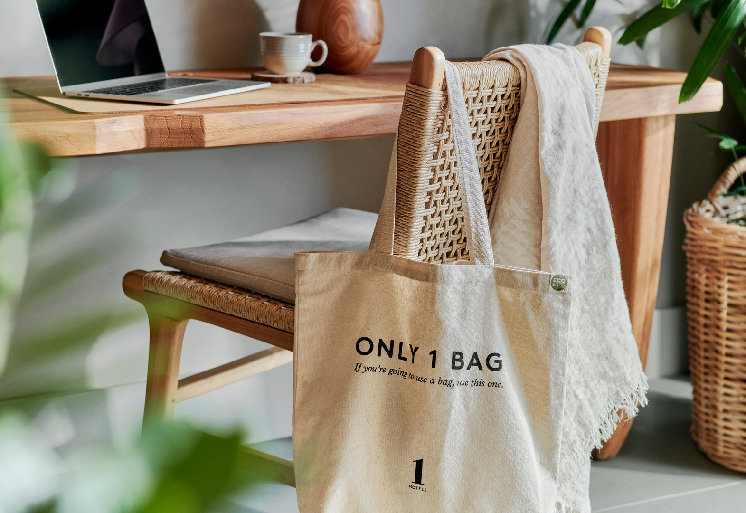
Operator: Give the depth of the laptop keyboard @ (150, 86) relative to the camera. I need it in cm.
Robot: Its depth is about 180.6 centimetres.
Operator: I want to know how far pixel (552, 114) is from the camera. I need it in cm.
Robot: It's about 154.8 centimetres away.
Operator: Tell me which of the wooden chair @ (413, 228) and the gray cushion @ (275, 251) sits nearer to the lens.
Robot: the wooden chair
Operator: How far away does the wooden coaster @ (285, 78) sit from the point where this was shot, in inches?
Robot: That's 76.3 inches.
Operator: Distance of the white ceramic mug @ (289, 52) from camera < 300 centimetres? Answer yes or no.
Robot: Yes.
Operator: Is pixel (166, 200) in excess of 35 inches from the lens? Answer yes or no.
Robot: Yes.
